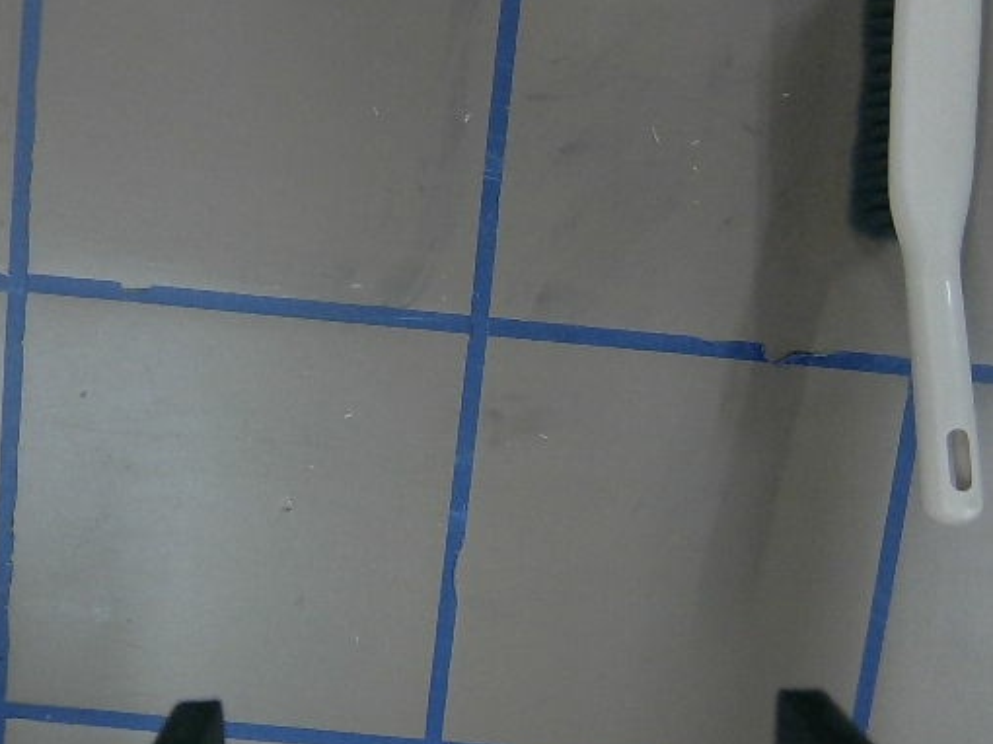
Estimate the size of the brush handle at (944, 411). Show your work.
Real size: about 12.4 cm
Edges: (931, 254), (954, 522)
Size in pixels = sqrt((954 - 931)^2 + (522 - 254)^2) = 269 px
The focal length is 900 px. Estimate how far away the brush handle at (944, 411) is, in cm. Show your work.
Depth = focal length * real size / size in pixels = 900 * 12.4 / 269 = 41.5 cm
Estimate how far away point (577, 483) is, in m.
0.491
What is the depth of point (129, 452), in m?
0.488
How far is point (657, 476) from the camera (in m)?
0.491
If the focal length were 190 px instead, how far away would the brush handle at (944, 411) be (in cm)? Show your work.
Depth = focal length * real size / size in pixels = 190 * 12.4 / 269 = 8.8 cm
